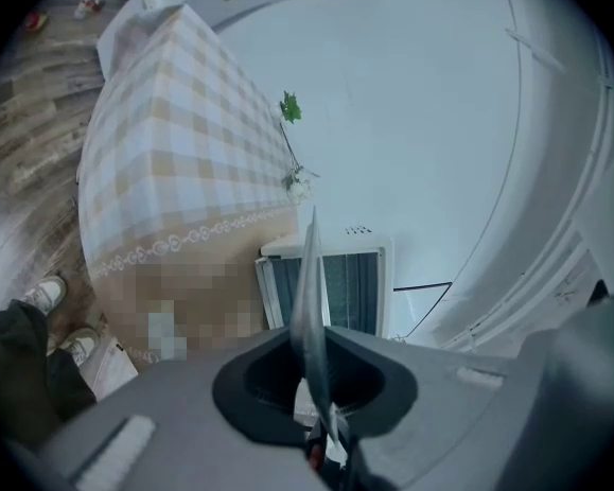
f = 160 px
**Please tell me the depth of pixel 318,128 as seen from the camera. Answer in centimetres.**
I'd estimate 65.1 cm.

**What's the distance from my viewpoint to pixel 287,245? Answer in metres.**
0.297 m, roughly.

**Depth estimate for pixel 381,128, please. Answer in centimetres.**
I'd estimate 61.7 cm.

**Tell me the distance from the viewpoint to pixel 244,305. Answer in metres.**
I'd say 0.270 m.

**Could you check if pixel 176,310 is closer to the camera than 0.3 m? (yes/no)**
Yes.

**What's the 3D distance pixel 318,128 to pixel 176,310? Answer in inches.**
It comes to 32.5 in.

